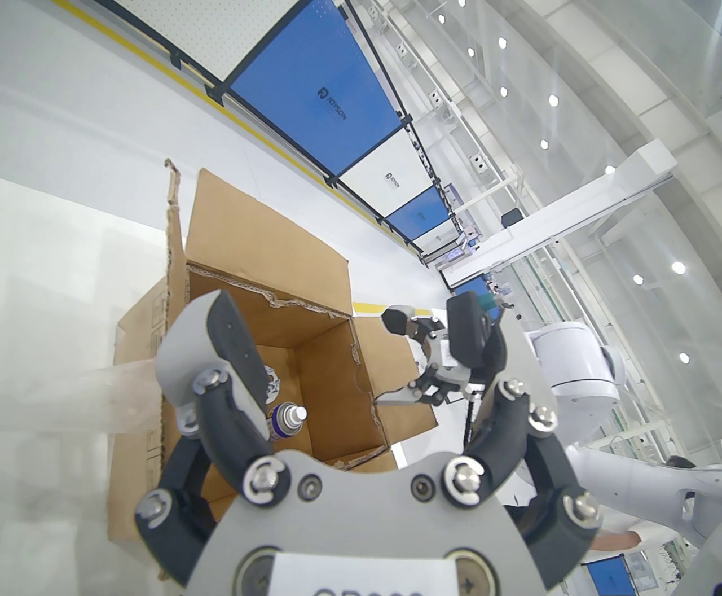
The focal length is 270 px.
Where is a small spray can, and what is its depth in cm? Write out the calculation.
Position in the image: (286, 419)
Endpoints: (283, 403), (291, 436)
Span in the image = √((291 − 283)² + (436 − 403)²) = 34 px
Actual span ≈ 4.3 cm
Depth = focal length × actual span / span in the image = 270 × 4.3 / 34 = 34.1 cm
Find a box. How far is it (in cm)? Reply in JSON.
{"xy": [289, 284], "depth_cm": 38.8}
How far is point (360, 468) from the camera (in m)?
0.342
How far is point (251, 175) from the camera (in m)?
1.881
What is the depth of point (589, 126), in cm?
541.5
